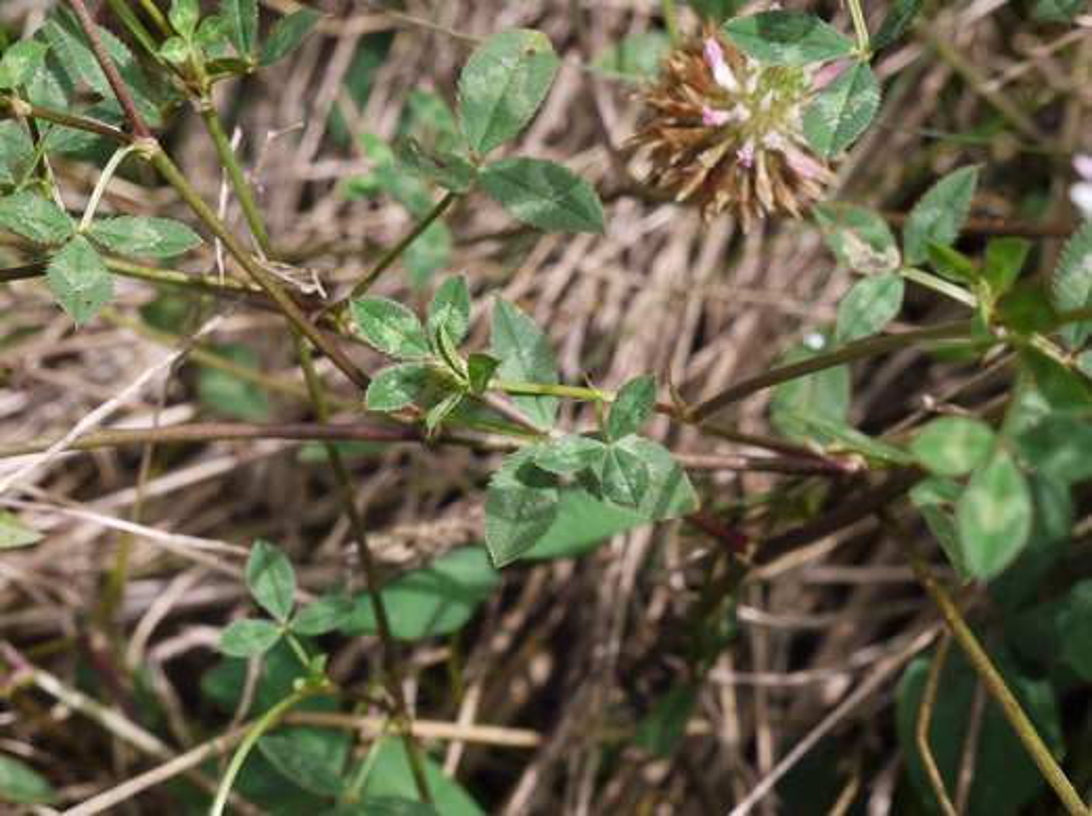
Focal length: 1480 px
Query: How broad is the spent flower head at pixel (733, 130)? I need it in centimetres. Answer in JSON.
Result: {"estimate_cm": 2.2}
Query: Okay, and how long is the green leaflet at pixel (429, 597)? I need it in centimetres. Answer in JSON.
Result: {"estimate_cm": 1.9}
